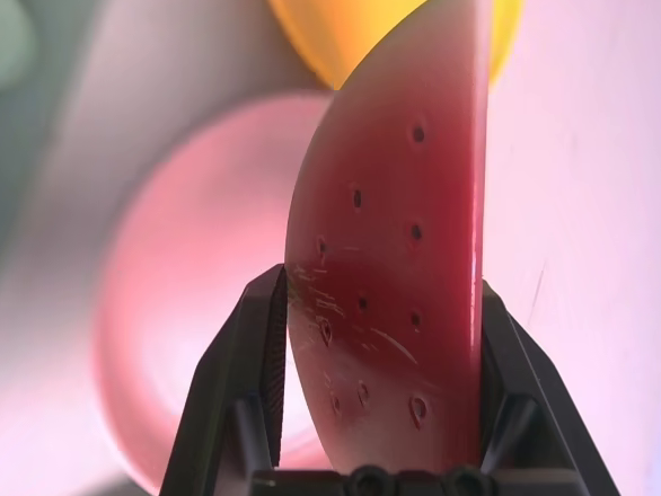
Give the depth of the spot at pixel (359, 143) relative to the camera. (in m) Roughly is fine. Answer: About 0.10 meters.
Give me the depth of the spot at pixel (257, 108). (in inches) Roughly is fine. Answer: The spot at pixel (257, 108) sits about 7 inches away.
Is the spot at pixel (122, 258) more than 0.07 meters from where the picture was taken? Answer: yes
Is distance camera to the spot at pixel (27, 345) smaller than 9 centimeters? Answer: no
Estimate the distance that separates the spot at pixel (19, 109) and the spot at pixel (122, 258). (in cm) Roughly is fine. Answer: Looks like 6 centimeters.
